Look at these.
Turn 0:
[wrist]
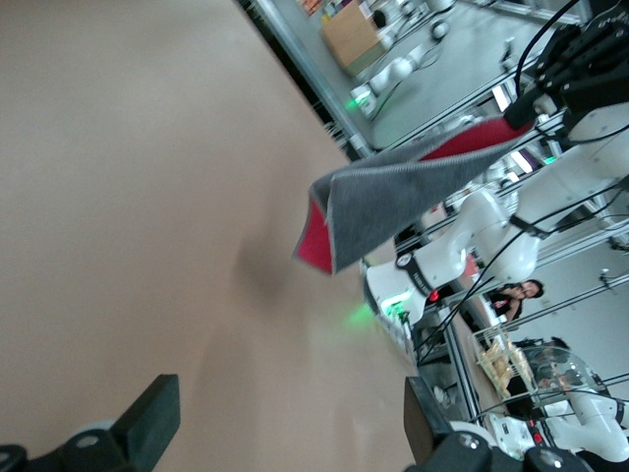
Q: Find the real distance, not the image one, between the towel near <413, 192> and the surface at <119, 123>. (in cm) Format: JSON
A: {"estimate_cm": 40.2}
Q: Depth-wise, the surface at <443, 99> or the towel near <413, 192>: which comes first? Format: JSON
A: {"estimate": "towel near <413, 192>"}
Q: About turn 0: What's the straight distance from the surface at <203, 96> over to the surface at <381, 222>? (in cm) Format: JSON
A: {"estimate_cm": 49.7}
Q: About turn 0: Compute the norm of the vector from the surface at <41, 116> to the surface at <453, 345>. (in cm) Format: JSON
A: {"estimate_cm": 165.4}
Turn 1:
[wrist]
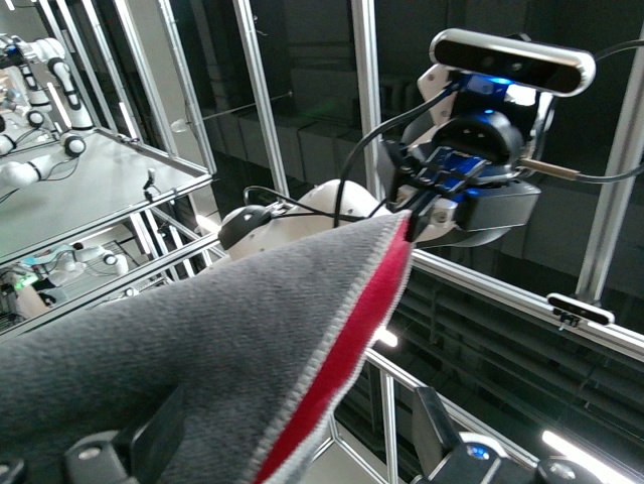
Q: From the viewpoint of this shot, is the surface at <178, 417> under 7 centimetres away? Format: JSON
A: {"estimate": false}
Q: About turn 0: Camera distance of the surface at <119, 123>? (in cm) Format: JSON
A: {"estimate_cm": 51.4}
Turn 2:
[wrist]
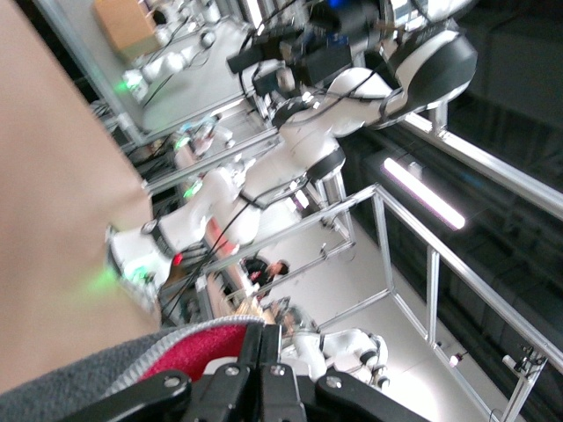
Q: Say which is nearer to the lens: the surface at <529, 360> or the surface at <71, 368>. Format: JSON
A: {"estimate": "surface at <71, 368>"}
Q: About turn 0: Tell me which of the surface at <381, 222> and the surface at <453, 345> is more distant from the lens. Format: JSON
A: {"estimate": "surface at <453, 345>"}
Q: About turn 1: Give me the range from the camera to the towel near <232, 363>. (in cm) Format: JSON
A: {"estimate_cm": 13.3}
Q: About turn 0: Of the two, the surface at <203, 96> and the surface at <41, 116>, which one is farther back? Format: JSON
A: {"estimate": "surface at <203, 96>"}
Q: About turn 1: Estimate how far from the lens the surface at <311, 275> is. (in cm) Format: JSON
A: {"estimate_cm": 15.3}
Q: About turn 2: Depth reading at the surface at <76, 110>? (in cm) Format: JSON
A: {"estimate_cm": 121.9}
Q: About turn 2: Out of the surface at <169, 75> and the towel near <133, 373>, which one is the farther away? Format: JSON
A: {"estimate": "surface at <169, 75>"}
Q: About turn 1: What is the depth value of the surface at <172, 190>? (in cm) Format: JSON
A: {"estimate_cm": 212.4}
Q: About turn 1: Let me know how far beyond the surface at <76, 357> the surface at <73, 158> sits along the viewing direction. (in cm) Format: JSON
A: {"estimate_cm": 216.9}
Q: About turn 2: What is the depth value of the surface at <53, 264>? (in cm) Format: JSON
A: {"estimate_cm": 67.8}
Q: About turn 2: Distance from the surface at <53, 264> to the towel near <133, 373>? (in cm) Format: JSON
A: {"estimate_cm": 68.7}
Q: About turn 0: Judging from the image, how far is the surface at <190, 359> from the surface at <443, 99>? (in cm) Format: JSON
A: {"estimate_cm": 233.9}
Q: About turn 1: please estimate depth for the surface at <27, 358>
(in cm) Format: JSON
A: {"estimate_cm": 11.5}
